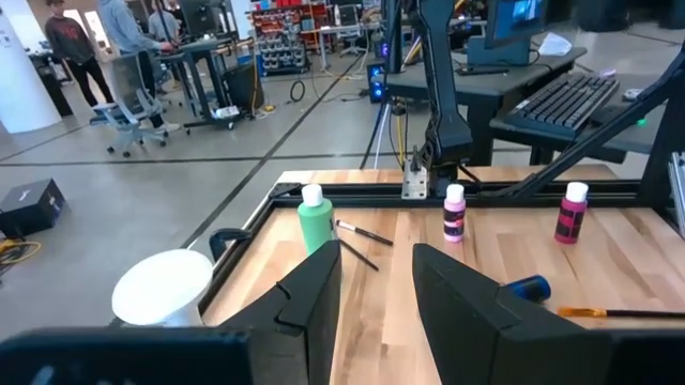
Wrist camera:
What depth does the camera see pixel <192, 88> at? 4.14 m
Tell me if pixel <304, 88> is nearer to the camera than 10 m. (Y/N) Y
From where this photo was taken, how far away is pixel <284, 50>? 5.43 m
Which of pixel <248, 80> and pixel <167, 32> is the camera farther from? pixel <248, 80>
is pixel <62, 137> behind pixel <228, 165> depth-wise
(Y/N) Y
If I drew a straight line from pixel <228, 165> to pixel <304, 88>, how long would it be? 2.38 m
Estimate how far pixel <167, 32> lies from pixel <284, 50> in the physical scene. 2.09 m
